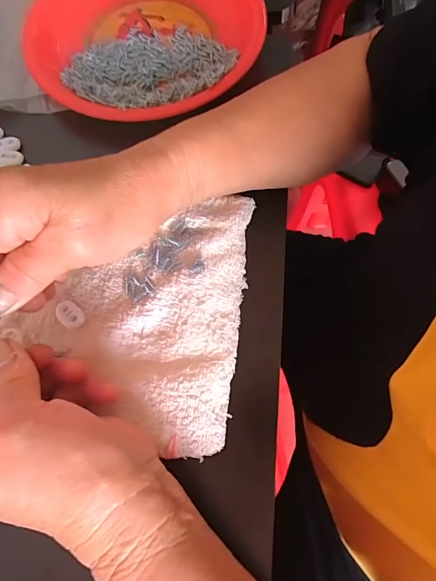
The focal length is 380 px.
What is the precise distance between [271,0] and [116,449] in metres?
1.339

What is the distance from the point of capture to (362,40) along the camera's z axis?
0.287m

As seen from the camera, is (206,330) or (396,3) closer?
(206,330)

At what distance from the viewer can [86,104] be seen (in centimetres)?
33.8

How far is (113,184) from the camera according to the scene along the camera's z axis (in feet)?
0.630

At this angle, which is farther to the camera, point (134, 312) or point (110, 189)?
point (134, 312)

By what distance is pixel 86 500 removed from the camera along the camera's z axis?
0.545 ft

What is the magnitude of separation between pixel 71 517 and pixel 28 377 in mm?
71

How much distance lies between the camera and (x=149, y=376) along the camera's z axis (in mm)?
241

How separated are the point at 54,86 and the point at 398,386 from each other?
0.364m

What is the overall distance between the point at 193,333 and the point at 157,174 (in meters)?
0.102

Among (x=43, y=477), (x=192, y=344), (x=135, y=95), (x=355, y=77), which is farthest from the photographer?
(x=135, y=95)

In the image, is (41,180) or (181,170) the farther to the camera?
(181,170)

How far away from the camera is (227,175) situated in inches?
9.35

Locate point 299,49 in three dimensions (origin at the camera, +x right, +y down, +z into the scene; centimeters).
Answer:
(31.0, -92.2, 141.8)

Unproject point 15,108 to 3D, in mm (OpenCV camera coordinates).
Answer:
(-190, -172, 359)

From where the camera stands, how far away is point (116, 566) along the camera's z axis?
0.537 feet

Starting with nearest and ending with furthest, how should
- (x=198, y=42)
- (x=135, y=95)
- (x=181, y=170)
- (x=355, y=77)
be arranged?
(x=181, y=170)
(x=355, y=77)
(x=135, y=95)
(x=198, y=42)

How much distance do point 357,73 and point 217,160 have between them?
14.4 cm

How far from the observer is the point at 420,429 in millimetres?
198

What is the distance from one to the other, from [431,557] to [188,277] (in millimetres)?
197

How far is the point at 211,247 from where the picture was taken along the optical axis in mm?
272

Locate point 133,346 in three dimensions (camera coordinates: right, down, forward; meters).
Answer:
(-0.056, 0.037, 0.257)
